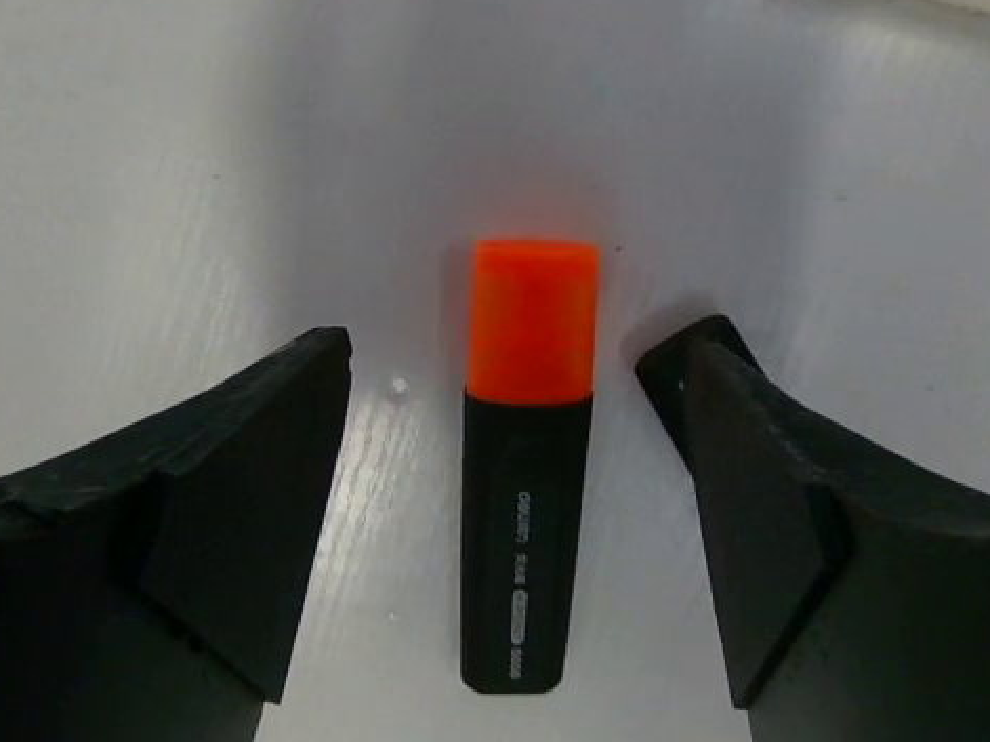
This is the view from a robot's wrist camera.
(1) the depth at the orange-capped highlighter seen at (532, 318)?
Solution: 16.6 centimetres.
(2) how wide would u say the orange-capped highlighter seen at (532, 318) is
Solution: Close to 2.6 centimetres.
